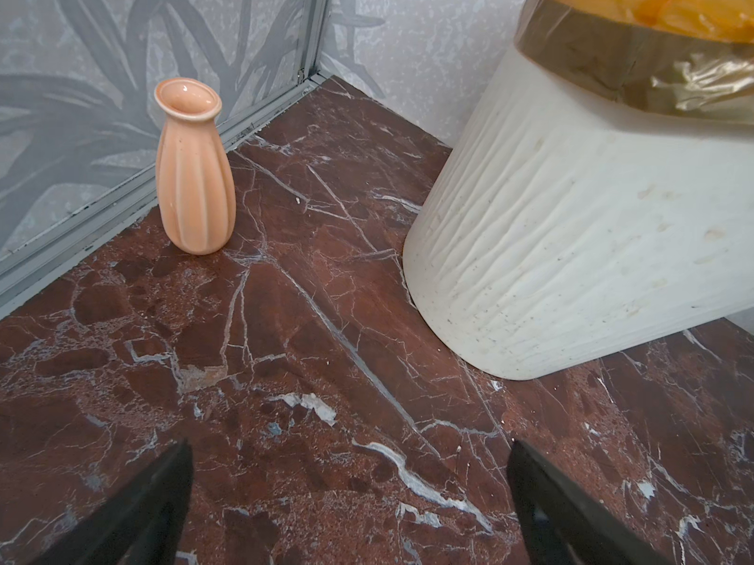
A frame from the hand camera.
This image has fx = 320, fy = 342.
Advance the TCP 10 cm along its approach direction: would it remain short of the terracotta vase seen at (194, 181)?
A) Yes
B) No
A
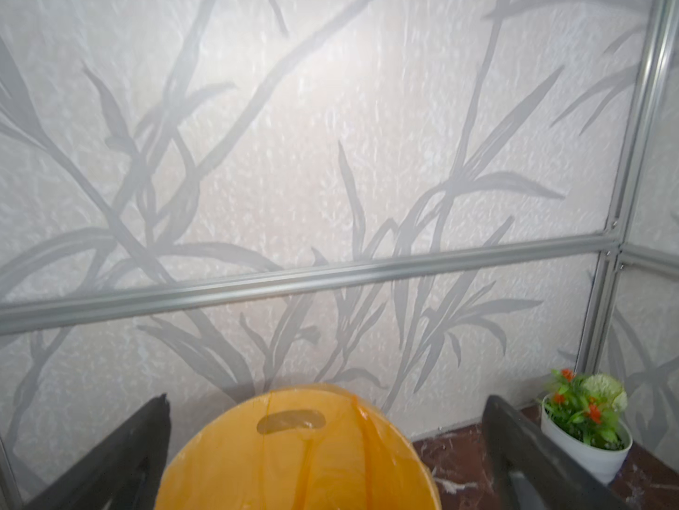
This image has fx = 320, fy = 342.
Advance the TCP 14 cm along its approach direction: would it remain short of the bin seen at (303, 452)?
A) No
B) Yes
B
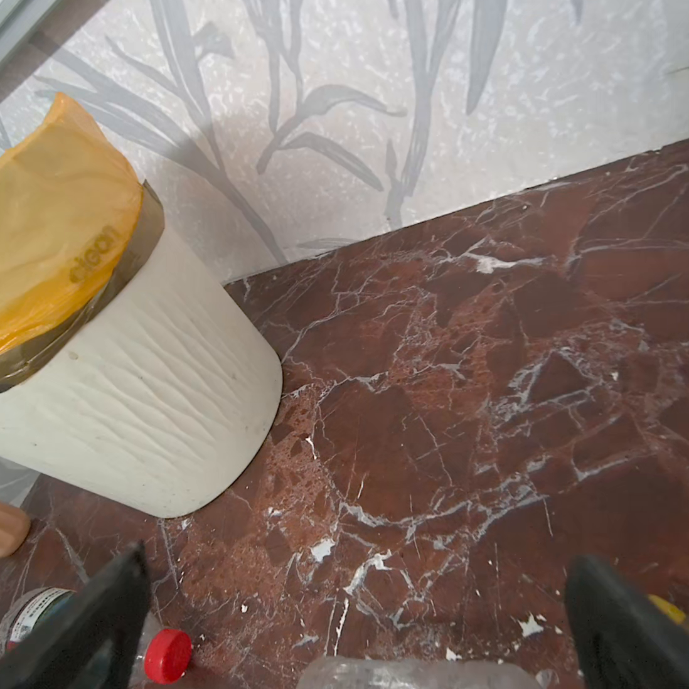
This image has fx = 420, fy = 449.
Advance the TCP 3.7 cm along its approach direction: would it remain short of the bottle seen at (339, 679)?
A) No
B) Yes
B
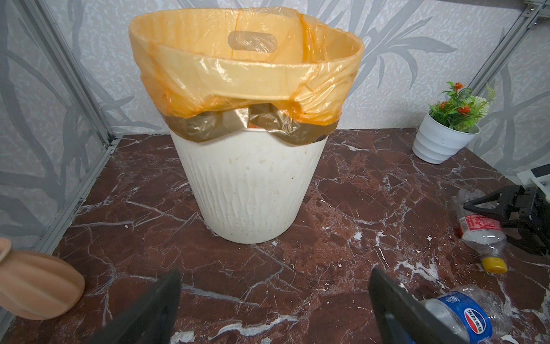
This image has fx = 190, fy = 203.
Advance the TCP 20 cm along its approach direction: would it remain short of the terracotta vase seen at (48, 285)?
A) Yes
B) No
B
